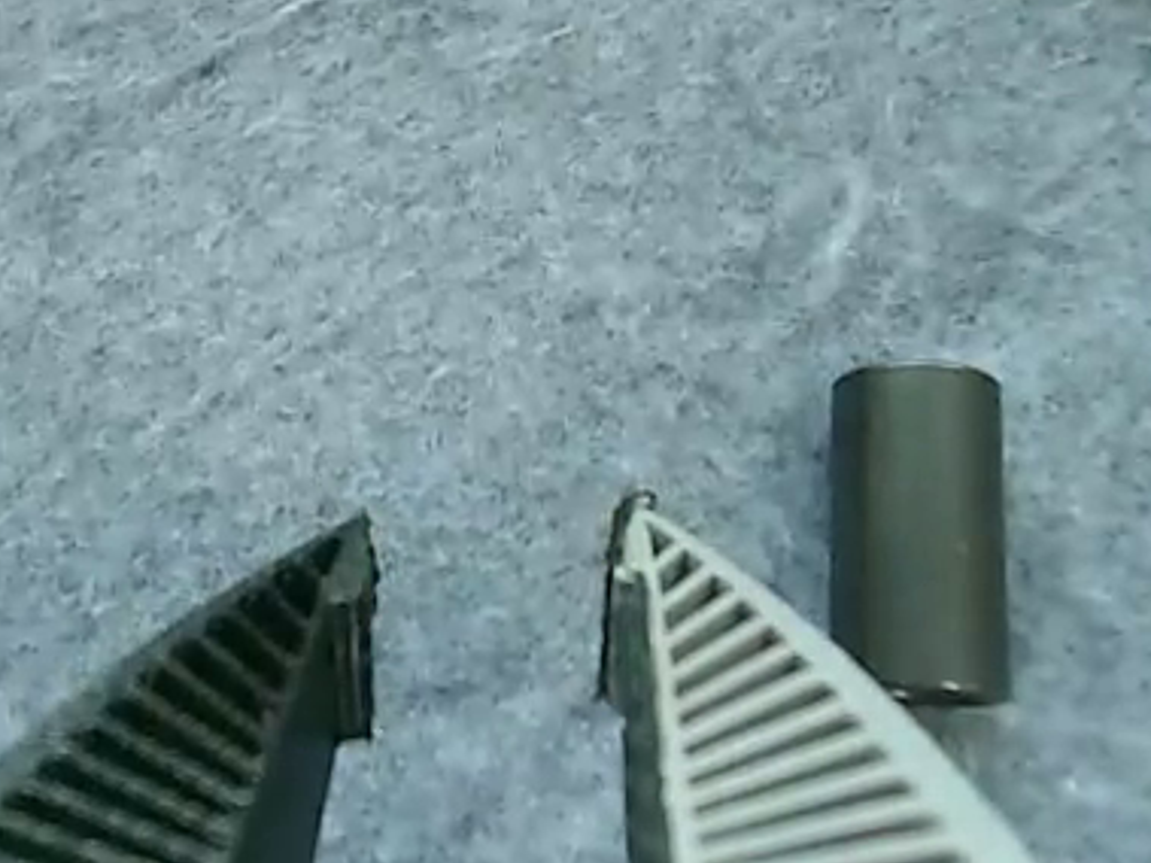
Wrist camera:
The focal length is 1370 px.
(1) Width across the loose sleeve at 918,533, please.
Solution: 1.7 cm
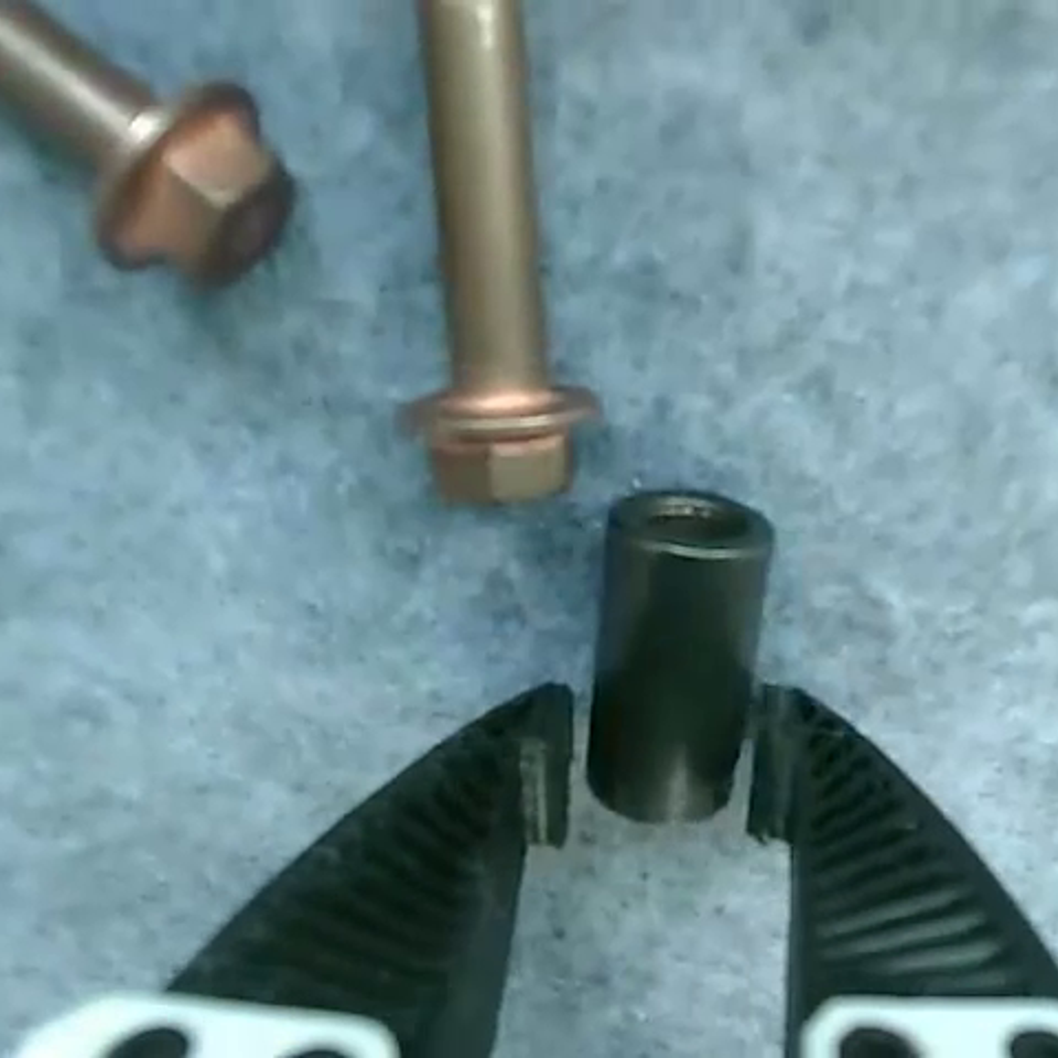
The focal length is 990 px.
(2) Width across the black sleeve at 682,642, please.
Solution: 1.7 cm
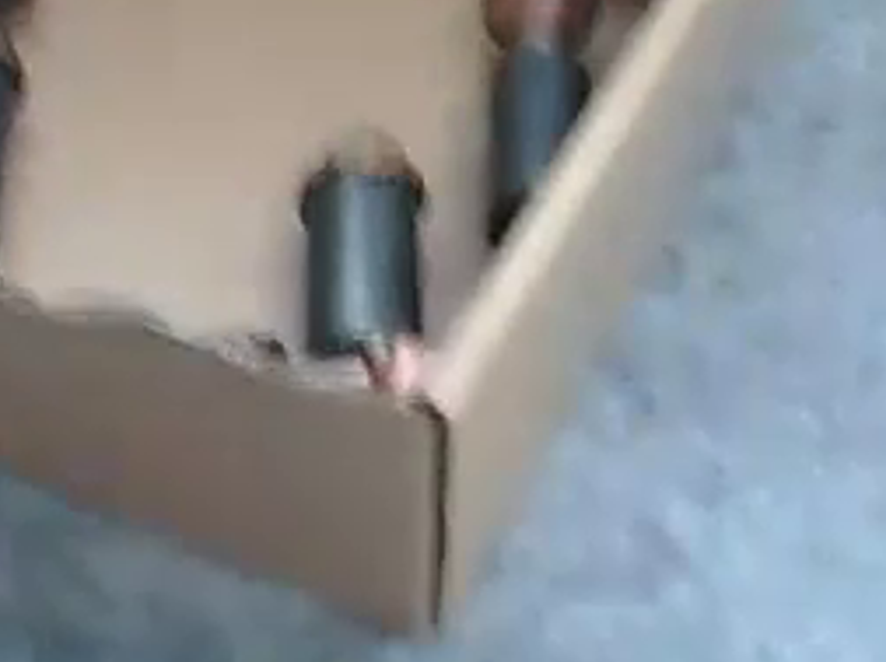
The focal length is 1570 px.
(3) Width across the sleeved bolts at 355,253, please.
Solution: 1.7 cm
